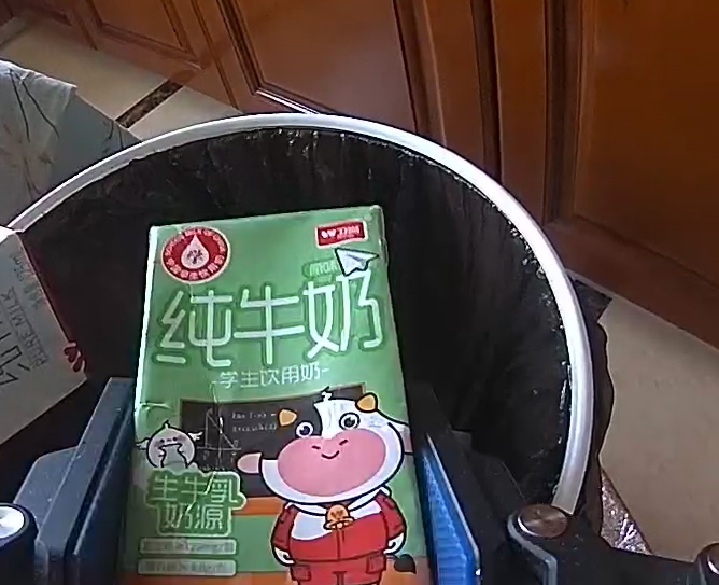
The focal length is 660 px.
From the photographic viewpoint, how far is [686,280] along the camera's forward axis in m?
0.561

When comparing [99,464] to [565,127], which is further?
[565,127]

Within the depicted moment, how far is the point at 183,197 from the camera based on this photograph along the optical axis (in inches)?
8.89

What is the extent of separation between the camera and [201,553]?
89 millimetres

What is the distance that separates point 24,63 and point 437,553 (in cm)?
144.6

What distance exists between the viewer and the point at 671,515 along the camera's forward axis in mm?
538

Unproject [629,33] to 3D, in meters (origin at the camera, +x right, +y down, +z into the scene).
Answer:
(0.200, -0.178, 0.424)

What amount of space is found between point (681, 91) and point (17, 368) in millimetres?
458

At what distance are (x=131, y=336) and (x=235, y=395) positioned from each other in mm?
155

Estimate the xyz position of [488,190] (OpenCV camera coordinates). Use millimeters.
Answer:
(35, -27, 177)

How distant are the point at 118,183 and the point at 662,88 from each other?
0.397 metres

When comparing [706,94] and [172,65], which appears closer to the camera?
[706,94]

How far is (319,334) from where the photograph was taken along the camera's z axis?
0.109 meters

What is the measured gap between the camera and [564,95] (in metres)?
0.515

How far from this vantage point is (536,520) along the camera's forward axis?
82mm

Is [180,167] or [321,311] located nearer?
[321,311]

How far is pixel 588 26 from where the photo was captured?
1.461ft
